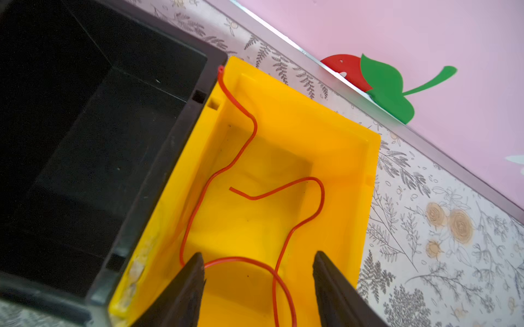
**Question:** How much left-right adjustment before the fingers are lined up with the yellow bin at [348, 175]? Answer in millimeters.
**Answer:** right: 72

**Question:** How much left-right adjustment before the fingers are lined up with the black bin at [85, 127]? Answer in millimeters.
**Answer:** left: 149

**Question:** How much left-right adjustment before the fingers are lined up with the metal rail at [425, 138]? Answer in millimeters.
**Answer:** right: 246

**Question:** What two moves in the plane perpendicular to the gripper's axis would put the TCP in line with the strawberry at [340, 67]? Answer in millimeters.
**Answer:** right: 113 and up: 79

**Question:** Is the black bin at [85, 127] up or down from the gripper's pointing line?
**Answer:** up

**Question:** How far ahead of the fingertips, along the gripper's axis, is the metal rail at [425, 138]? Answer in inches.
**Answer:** 7.4

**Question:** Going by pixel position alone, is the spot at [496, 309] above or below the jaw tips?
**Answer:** below

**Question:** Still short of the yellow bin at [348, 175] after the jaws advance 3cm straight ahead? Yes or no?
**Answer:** yes

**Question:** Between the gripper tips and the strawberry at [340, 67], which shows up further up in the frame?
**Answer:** the strawberry at [340, 67]

